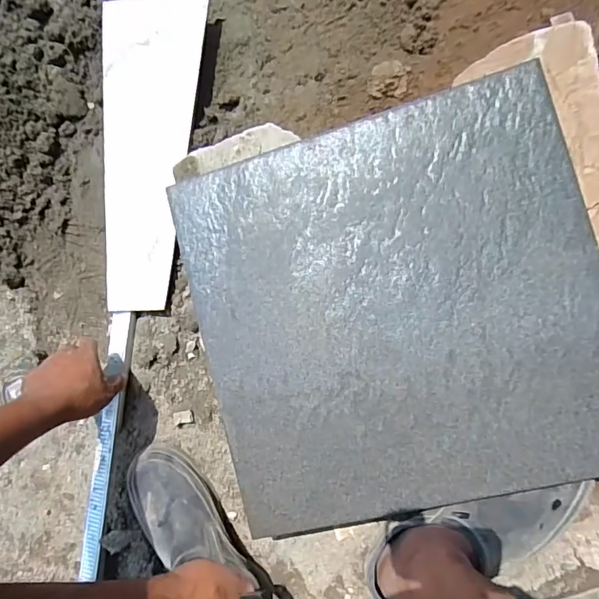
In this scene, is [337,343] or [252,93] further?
[252,93]

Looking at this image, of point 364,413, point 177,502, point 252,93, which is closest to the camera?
point 364,413

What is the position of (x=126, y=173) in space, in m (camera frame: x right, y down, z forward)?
(-0.226, -0.162, 0.605)

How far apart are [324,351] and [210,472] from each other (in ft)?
0.786

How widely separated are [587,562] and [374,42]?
2.081 feet

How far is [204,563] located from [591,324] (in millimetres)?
460

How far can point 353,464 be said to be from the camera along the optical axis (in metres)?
0.482

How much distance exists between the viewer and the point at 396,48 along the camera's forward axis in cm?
60.4

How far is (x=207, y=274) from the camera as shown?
517 mm

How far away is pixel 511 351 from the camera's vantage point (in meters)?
0.473

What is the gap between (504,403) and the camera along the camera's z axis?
46.9 cm

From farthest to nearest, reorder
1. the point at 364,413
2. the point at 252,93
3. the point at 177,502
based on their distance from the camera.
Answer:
the point at 252,93 > the point at 177,502 > the point at 364,413

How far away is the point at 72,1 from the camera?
67.7 centimetres

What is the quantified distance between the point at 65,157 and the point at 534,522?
28.41 inches

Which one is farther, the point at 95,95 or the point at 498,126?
the point at 95,95

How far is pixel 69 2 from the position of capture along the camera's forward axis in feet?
2.218

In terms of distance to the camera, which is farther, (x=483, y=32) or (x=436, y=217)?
(x=483, y=32)

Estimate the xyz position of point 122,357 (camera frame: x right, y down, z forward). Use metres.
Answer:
(-0.234, 0.077, 0.601)

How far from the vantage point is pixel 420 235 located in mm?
491

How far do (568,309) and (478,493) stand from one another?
0.195 m

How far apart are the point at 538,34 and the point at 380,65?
0.554 feet

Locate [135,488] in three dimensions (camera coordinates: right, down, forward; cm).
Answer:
(-20.6, 23.8, 56.6)

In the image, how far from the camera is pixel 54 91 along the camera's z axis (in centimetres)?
64.1
